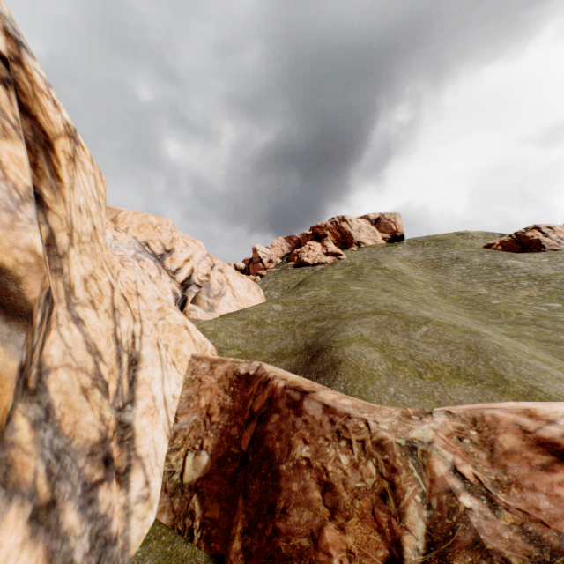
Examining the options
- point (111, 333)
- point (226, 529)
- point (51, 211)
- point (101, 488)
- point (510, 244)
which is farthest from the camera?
point (510, 244)

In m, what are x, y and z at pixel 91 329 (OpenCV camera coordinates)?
(-3.76, 0.93, 5.56)

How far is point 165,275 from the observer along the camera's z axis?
16.6 metres

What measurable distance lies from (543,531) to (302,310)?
579 inches

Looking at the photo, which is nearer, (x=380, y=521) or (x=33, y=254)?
(x=33, y=254)

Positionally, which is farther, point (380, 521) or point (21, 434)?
point (380, 521)

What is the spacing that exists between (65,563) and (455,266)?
151 feet

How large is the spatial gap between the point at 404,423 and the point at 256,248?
245ft

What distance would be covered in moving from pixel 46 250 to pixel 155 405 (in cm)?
518

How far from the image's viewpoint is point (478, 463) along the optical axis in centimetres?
460

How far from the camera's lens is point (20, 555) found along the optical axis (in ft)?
8.73

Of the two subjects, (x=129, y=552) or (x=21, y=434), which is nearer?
(x=21, y=434)

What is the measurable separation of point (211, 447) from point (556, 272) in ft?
123

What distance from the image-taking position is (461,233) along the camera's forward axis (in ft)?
229

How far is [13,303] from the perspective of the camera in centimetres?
296

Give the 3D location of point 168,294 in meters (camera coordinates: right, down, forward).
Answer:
(-6.24, 0.70, 15.55)

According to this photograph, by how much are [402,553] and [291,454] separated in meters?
2.20

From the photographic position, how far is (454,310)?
20234 millimetres

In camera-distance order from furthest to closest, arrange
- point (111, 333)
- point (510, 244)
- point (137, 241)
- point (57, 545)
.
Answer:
point (510, 244)
point (137, 241)
point (111, 333)
point (57, 545)

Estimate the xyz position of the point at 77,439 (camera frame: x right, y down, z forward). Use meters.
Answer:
(-2.97, 2.28, 4.09)

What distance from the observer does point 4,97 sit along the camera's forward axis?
146 inches

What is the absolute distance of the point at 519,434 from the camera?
4727mm

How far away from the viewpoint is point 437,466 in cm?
461
